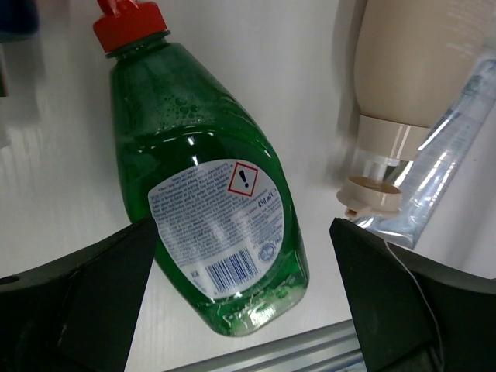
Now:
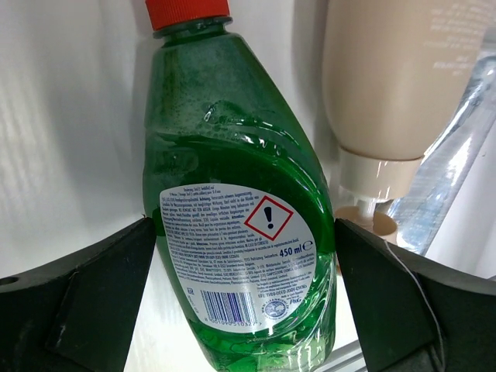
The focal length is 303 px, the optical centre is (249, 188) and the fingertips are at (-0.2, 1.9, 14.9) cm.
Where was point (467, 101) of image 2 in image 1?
[468, 94]
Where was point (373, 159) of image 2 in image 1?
[389, 121]
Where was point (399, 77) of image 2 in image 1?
[420, 50]
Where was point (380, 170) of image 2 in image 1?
[394, 131]
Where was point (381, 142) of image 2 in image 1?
[398, 105]
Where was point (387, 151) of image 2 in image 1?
[401, 116]
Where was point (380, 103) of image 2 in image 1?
[401, 71]
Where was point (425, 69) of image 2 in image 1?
[440, 46]
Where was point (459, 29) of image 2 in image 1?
[467, 20]
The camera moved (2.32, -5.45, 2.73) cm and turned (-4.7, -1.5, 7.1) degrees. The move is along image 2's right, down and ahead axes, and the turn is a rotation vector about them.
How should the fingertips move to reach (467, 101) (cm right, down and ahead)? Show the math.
In image 1: (468, 94)
Lens distortion: small
Corrected for the turn = (468, 94) rotated by (4.7, 1.5, -7.1) degrees = (472, 35)
Shift in y = 35 - 101 = -66 px
Pixels from centre = 35 - 188 = -153 px
Depth = (focal length * move down - pixels from centre * move ahead) / shift = (303 * (-5.45) - (-153) * 2.73) / (-66) = (-1651.35 - (-417.69)) / (-66) = -1233.66 / (-66) = 18.7 cm
Right of the camera: about 13.7 cm
Down from the camera: about -5.4 cm
From the fingertips = (right, down, depth) - fingertips = (13.7, -5.4, 18.7) - (-0.2, 1.9, 14.9) = (13.9, -7.3, 3.8) cm
Between the fingers? no
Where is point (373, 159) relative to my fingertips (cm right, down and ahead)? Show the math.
In image 1: (389, 121)
Lens distortion: small
Corrected for the turn = (389, 121) rotated by (4.7, 1.5, -7.1) degrees = (391, 75)
Shift in y = 75 - 159 = -84 px
Pixels from centre = 75 - 188 = -113 px
Depth = (focal length * move down - pixels from centre * move ahead) / shift = (303 * (-5.45) - (-113) * 2.73) / (-84) = (-1651.35 - (-308.49)) / (-84) = -1342.86 / (-84) = 16.0 cm
Right of the camera = (x - centre x) * depth / focal length = (373 - 249) * 16.0 / 303 = 6.5 cm
Down from the camera = (y - centre y) * depth / focal length = (159 - 188) * 16.0 / 303 = -1.5 cm
From the fingertips = (right, down, depth) - fingertips = (6.5, -1.5, 16.0) - (-0.2, 1.9, 14.9) = (6.7, -3.4, 1.1) cm
Between the fingers? no
